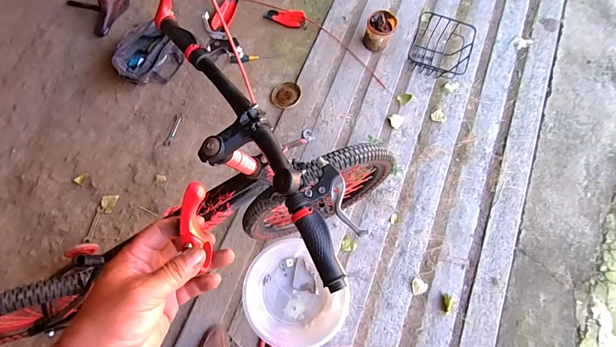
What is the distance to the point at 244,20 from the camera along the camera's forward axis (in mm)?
1508

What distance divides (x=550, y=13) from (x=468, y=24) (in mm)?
434

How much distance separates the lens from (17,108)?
1.344m

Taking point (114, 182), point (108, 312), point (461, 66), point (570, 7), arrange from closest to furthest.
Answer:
point (108, 312) → point (114, 182) → point (461, 66) → point (570, 7)

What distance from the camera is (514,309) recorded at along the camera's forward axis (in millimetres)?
1216

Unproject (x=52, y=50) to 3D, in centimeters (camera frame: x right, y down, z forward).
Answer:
(-114.0, -54.7, 141.8)

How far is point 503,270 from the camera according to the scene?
1.258m

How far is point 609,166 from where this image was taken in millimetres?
1447

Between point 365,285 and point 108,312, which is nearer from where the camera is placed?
point 108,312

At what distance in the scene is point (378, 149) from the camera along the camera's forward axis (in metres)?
0.891

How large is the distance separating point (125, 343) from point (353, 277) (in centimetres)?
100.0

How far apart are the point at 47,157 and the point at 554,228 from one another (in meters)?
2.030

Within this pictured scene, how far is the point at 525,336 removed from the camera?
1190 millimetres

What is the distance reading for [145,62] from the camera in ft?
4.435

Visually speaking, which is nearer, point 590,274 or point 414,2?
point 590,274

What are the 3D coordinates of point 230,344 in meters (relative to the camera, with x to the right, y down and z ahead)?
(-0.266, 0.586, 1.116)

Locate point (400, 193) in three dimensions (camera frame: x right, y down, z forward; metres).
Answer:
(0.357, 0.078, 1.321)

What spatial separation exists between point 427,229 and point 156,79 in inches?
50.03

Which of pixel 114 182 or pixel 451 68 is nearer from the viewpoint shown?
pixel 114 182

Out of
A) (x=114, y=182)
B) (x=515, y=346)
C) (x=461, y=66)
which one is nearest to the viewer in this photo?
(x=515, y=346)

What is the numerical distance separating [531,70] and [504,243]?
0.775 meters

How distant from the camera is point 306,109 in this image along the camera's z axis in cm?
140.0

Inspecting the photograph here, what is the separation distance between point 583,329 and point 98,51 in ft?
7.295
